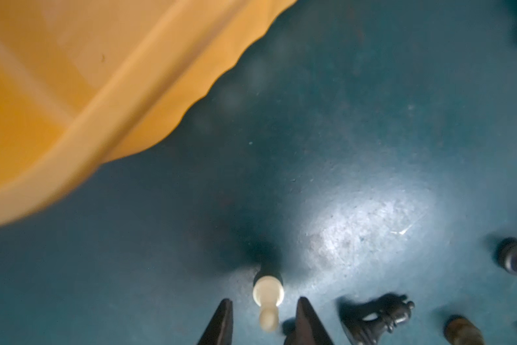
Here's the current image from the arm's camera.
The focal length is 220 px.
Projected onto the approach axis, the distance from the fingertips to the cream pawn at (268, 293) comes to 1.2 cm.
